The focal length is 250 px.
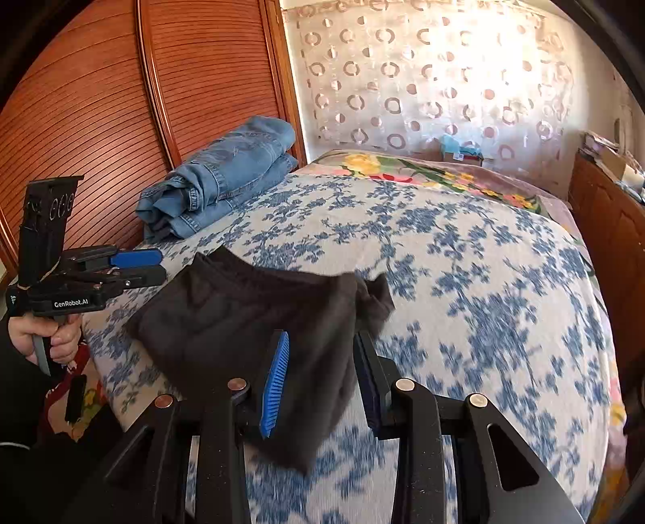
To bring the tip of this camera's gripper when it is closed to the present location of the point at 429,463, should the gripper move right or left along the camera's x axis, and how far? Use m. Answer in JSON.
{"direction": "right", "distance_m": 0.025}

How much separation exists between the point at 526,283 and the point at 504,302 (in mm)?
46

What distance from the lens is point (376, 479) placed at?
0.354 ft

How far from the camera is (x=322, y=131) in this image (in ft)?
6.806

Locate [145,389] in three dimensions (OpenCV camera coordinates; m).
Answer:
(-0.154, 0.101, 0.165)

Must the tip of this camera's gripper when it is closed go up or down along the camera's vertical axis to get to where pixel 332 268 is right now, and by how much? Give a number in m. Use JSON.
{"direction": "up", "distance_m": 0.043}

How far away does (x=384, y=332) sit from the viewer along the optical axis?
18.6cm

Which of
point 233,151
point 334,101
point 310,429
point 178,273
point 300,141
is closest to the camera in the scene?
point 310,429

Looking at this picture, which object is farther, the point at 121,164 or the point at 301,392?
the point at 121,164

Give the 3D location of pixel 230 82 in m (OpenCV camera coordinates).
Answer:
(-0.397, -0.857, 0.819)

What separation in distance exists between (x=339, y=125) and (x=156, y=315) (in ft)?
7.389

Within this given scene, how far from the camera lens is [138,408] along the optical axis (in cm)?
15.0

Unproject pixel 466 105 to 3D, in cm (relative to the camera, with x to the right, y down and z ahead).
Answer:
(109.8, -127.0, 131.9)

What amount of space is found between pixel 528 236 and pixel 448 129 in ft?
5.984

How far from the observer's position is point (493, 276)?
20.9 centimetres

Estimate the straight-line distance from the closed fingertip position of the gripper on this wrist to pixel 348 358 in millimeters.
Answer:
39

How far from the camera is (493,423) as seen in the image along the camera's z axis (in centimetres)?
5.2

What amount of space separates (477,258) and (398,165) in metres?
1.118

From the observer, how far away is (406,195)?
35.0 cm

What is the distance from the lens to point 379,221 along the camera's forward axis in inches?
12.01

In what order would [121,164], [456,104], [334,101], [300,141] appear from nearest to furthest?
[121,164] → [456,104] → [334,101] → [300,141]

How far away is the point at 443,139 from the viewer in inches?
62.27

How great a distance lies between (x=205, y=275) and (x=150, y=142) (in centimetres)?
81.1

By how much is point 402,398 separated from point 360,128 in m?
2.263

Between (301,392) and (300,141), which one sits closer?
(301,392)

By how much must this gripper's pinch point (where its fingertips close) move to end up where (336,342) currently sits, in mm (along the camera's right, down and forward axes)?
(9, 8, 34)

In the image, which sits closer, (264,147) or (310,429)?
(310,429)
